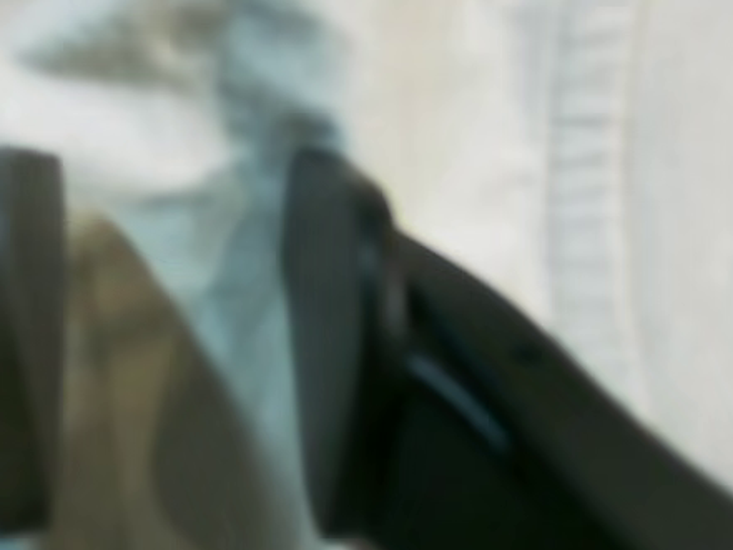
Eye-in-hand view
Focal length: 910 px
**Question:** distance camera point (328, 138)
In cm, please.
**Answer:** Looks like 10.8 cm.

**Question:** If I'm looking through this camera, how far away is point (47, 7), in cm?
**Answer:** The depth is 10.3 cm.

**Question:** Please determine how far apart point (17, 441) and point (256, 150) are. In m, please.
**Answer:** Estimated: 0.045 m.

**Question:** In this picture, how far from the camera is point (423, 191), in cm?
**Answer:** Maybe 11.5 cm.

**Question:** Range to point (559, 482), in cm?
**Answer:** It's 7.1 cm away.

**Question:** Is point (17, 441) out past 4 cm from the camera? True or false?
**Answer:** true

